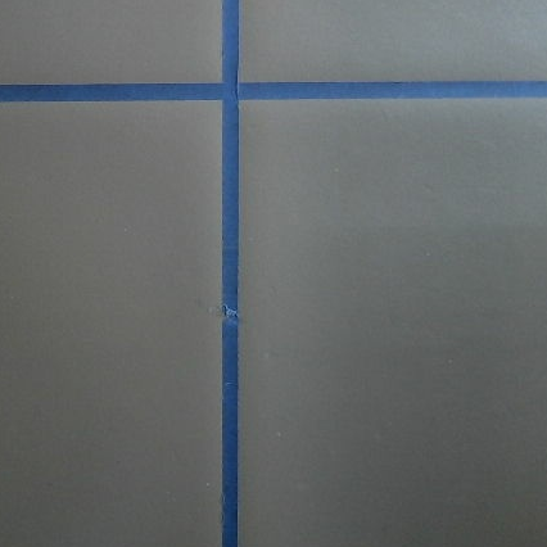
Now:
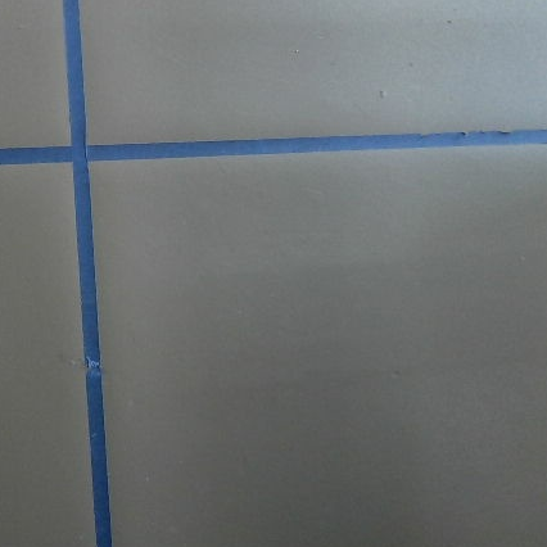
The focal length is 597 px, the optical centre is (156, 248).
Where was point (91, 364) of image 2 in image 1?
[229, 312]
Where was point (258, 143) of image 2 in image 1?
[426, 85]
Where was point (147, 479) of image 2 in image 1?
[278, 434]
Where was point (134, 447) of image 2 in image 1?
[267, 400]
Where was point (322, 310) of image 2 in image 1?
[483, 273]
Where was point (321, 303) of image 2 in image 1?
[482, 266]
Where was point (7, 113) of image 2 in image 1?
[158, 46]
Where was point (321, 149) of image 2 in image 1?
[497, 95]
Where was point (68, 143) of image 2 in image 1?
[219, 79]
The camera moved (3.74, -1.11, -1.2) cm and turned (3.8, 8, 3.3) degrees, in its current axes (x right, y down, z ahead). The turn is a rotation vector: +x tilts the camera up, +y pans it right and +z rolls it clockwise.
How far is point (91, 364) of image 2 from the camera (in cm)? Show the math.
Match in image 1: (229, 312)
Lens distortion: small
Corrected for the turn = (229, 312) rotated by (-3.8, -8, -3.3) degrees = (150, 350)
Shift in x = 150 - 91 = 59 px
Pixels from centre = 150 - 156 = -6 px
Depth = (focal length * move right - pixels from centre * move ahead) / shift = (597 * 3.74 - (-6) * (-1.2)) / 59 = (2232.78 - 7.2) / 59 = 2225.58 / 59 = 37.7 cm
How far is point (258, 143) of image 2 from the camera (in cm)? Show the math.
Match in image 1: (426, 85)
Lens distortion: small
Corrected for the turn = (426, 85) rotated by (-3.8, -8, -3.3) degrees = (320, 122)
Shift in x = 320 - 258 = 62 px
Pixels from centre = 320 - 156 = 164 px
Depth = (focal length * move right - pixels from centre * move ahead) / shift = (597 * 3.74 - 164 * (-1.2)) / 62 = (2232.78 - (-196.8)) / 62 = 2429.58 / 62 = 39.2 cm
